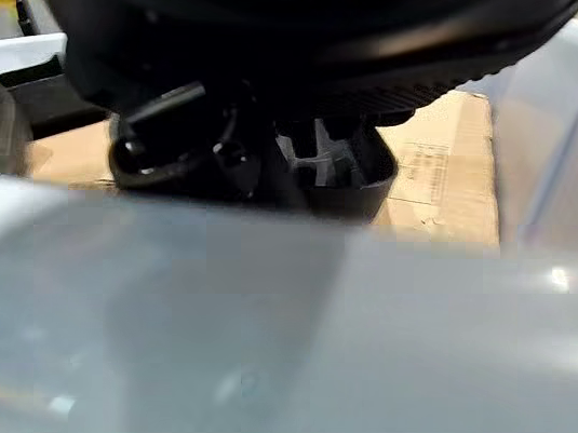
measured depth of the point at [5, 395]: 7.0 centimeters
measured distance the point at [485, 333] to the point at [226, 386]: 5.6 centimeters
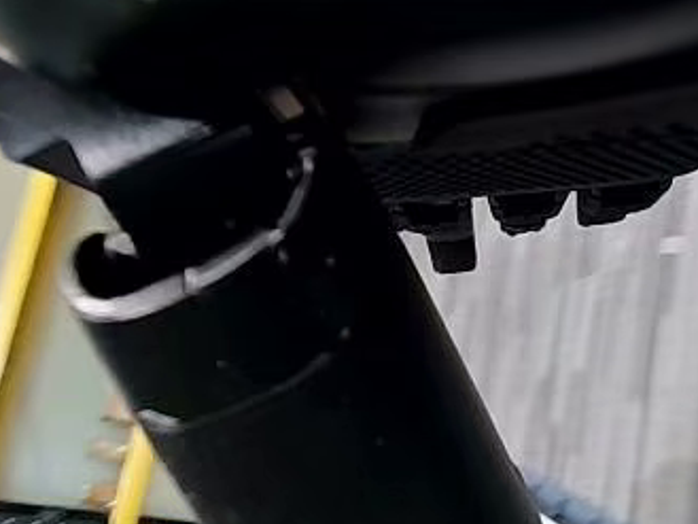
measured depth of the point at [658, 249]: 99.6 centimeters
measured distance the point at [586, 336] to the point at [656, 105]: 112.2 centimeters
